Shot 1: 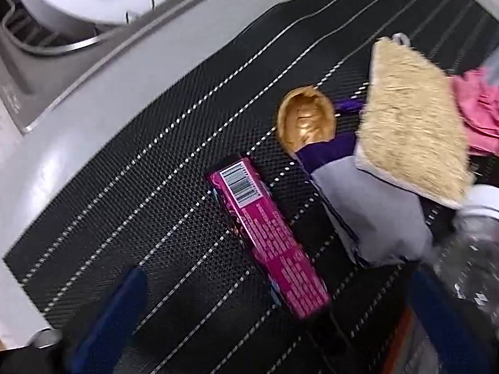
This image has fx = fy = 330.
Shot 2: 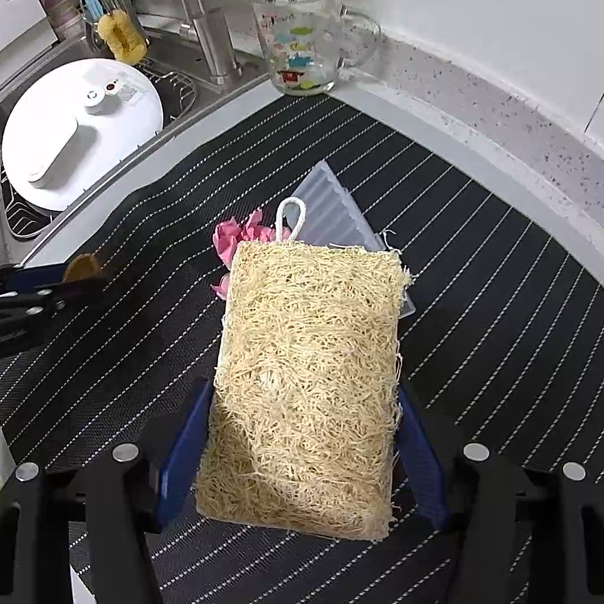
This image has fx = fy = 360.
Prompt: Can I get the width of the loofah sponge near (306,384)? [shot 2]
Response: 5.9 cm

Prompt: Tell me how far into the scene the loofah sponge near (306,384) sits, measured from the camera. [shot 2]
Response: 10.4 cm

